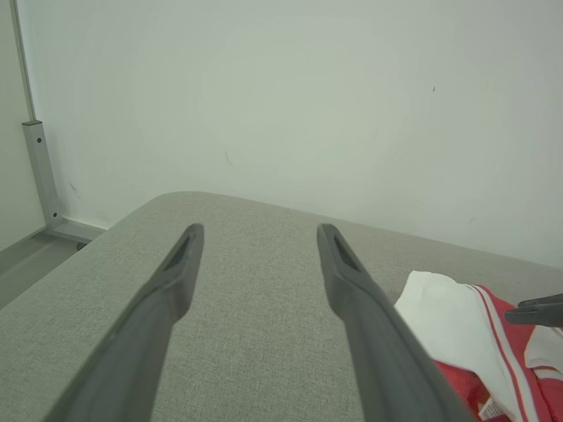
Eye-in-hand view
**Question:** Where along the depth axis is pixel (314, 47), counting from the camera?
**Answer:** About 0.534 m.

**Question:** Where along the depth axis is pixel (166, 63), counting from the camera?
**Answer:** About 0.575 m.

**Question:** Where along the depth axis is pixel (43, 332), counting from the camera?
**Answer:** About 0.230 m.

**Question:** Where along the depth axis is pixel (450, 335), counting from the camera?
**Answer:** About 0.237 m.

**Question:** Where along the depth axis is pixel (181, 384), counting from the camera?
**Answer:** About 0.212 m.

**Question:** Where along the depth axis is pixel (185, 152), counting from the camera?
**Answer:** About 0.656 m.

